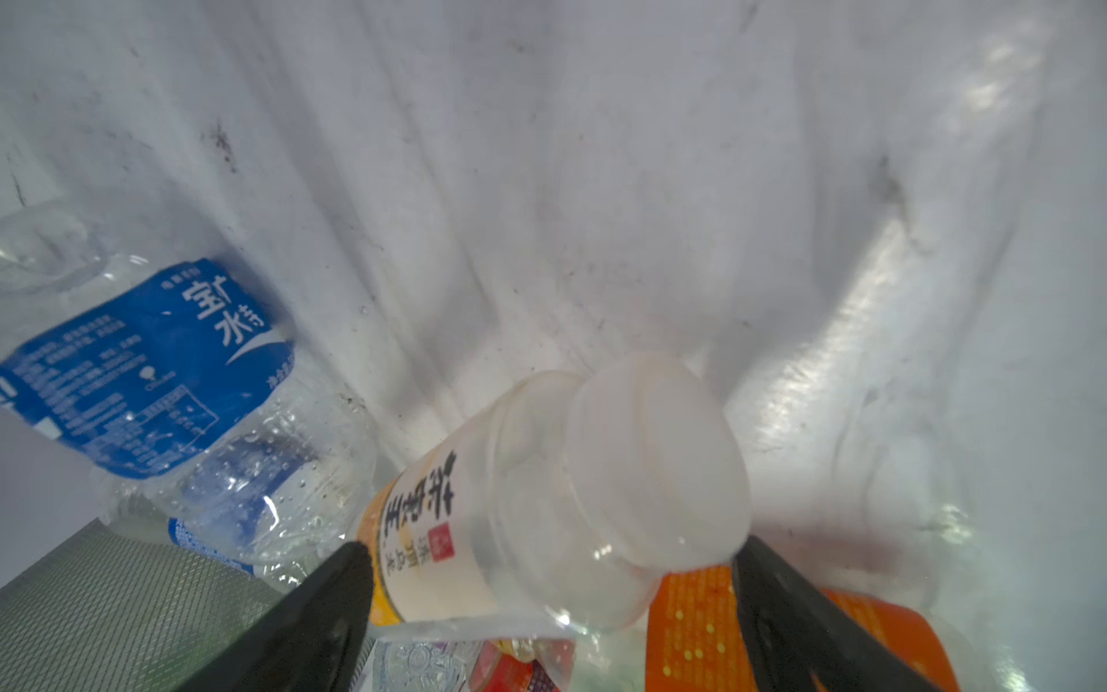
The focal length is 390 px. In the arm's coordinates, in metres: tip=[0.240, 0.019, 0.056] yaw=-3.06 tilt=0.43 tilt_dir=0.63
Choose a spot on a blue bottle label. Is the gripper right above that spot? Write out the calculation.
Blue bottle label: at (136, 383)
Going straight down, the gripper lands at: (590, 421)
Offset right in the picture ≈ -0.121 m
Offset up in the picture ≈ 0.019 m
Picture right, in the arm's axes = (cos(yaw), sin(yaw)) = (cos(-3.06), sin(-3.06)) = (-0.997, -0.082)
Picture up, in the arm's axes = (-sin(yaw), cos(yaw)) = (0.082, -0.997)
Move = offset right × picture right + offset up × picture up = -0.121 × (-0.997, -0.082) + 0.019 × (0.082, -0.997) = (0.122, -0.009) m
New position = tip + move = (0.240, 0.019) + (0.122, -0.009) = (0.362, 0.010) m
Length of the move = √(0.122² + (-0.009)²) = 0.122 m
Lined up (within 0.02 m)? 0.122 ≥ 0.02, so no
